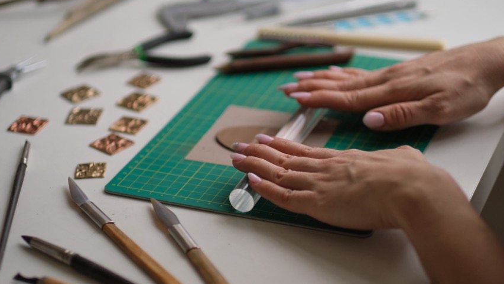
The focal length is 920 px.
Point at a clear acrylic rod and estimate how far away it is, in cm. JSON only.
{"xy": [286, 132], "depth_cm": 83.2}
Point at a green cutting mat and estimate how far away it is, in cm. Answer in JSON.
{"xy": [220, 180], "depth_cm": 79.8}
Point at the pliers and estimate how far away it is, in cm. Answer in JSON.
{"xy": [144, 56], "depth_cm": 98.5}
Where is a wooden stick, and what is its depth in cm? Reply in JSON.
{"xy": [351, 38], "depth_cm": 101.0}
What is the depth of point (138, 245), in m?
0.73
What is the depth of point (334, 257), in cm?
71.3
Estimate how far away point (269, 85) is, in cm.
94.5
